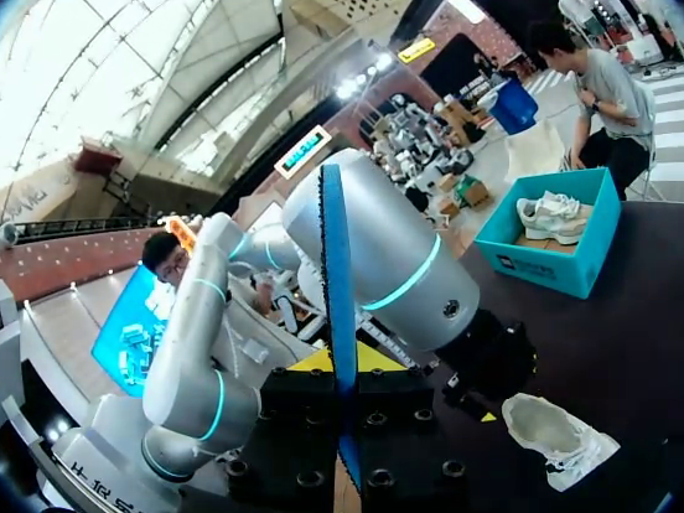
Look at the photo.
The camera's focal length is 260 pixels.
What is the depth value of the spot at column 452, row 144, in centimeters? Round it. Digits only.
450
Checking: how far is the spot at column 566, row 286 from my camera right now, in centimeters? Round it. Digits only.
42
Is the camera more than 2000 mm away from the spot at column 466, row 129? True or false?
True.
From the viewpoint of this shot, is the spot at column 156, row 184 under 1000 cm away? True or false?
True.
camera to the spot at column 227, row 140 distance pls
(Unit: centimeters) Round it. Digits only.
640
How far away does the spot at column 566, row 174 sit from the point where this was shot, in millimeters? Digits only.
491
